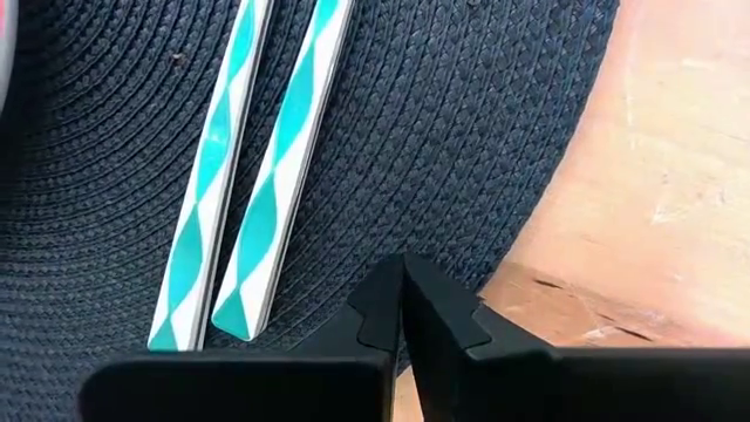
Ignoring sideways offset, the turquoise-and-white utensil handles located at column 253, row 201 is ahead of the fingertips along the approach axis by 0.011 m.
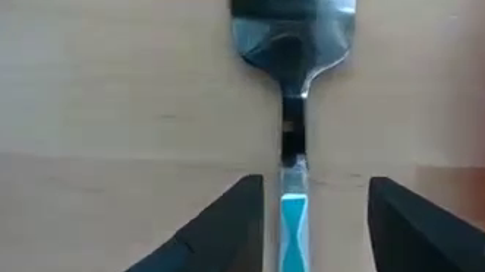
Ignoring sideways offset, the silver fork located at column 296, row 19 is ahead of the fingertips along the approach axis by 0.011 m.
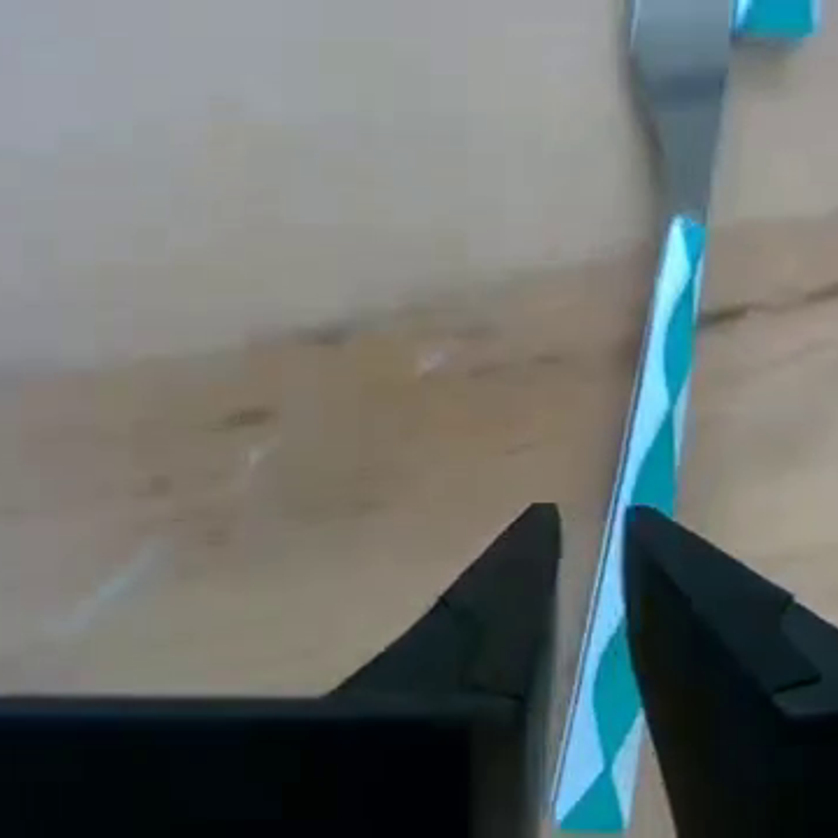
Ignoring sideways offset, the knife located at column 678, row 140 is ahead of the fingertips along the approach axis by 0.059 m.
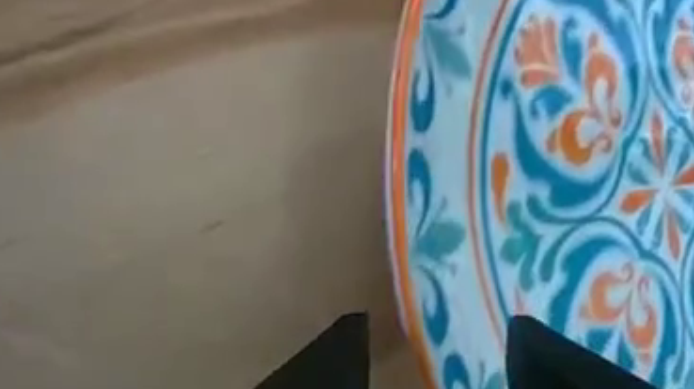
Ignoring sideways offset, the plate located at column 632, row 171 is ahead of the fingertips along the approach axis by 0.054 m.
